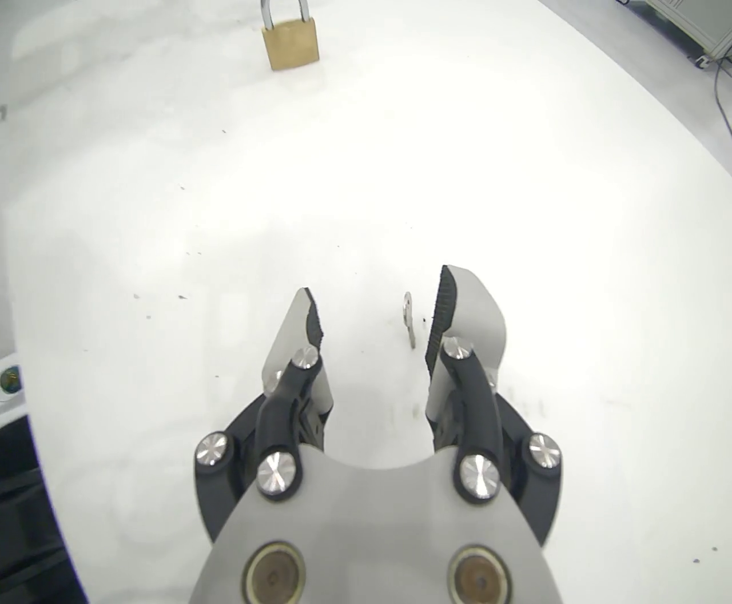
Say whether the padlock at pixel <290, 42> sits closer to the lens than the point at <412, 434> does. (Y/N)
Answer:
N
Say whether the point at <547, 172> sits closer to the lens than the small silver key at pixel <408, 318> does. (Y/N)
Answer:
N
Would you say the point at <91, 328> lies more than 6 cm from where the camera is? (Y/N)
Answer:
Y
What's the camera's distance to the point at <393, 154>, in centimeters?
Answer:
20.2 cm
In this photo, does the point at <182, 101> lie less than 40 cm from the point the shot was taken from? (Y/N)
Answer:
Y
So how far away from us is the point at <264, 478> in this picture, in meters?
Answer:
0.055 m
